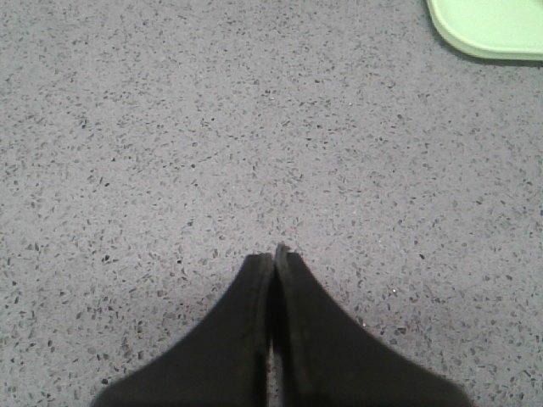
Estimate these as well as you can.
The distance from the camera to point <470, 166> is 23 cm.
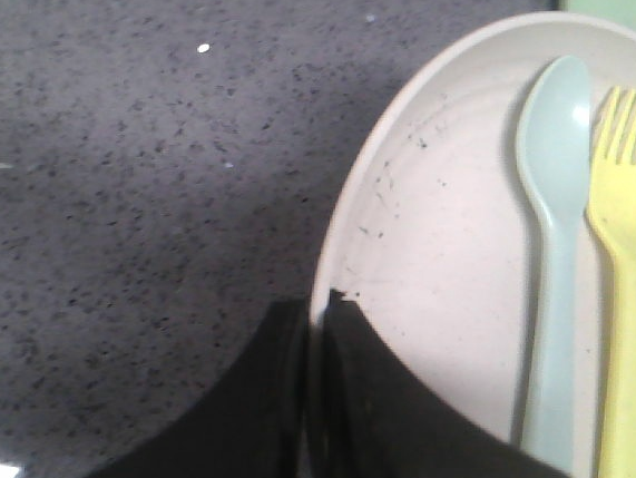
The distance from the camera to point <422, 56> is 27 cm.
